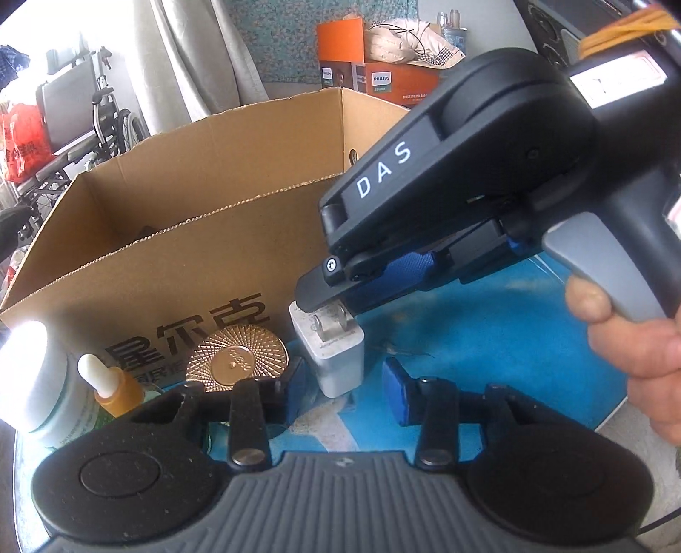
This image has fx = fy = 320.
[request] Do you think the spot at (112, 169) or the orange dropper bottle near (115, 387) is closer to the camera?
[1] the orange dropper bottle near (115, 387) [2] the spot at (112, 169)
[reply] [1] the orange dropper bottle near (115, 387)
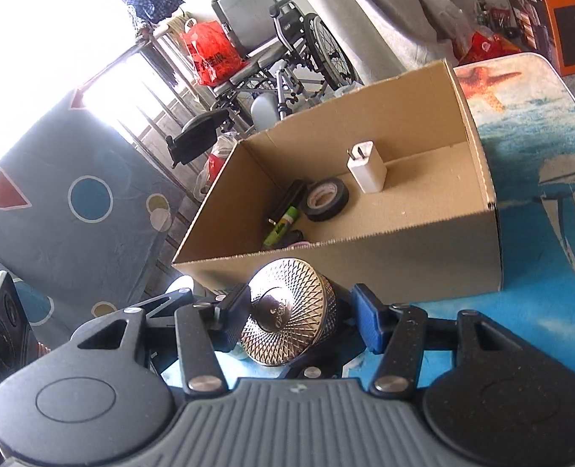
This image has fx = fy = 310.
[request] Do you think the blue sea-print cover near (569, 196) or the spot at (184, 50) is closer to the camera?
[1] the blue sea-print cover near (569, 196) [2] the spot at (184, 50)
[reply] [1] the blue sea-print cover near (569, 196)
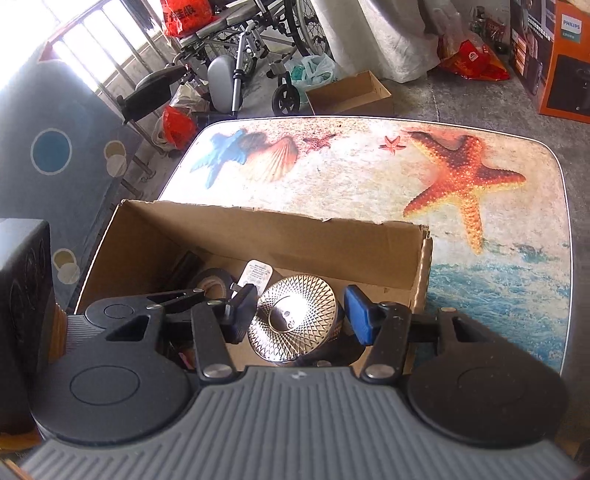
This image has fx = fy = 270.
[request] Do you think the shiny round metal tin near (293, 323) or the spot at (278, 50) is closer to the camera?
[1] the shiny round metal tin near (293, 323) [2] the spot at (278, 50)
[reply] [1] the shiny round metal tin near (293, 323)
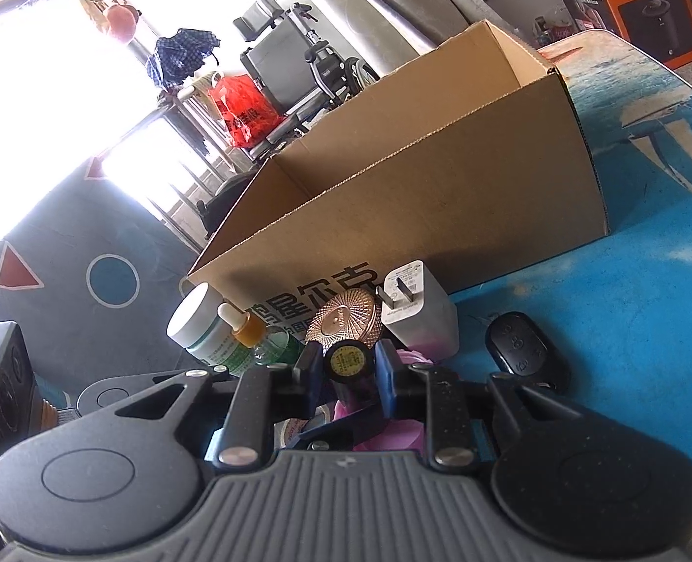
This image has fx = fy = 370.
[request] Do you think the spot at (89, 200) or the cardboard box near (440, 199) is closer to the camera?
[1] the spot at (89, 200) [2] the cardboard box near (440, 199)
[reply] [2] the cardboard box near (440, 199)
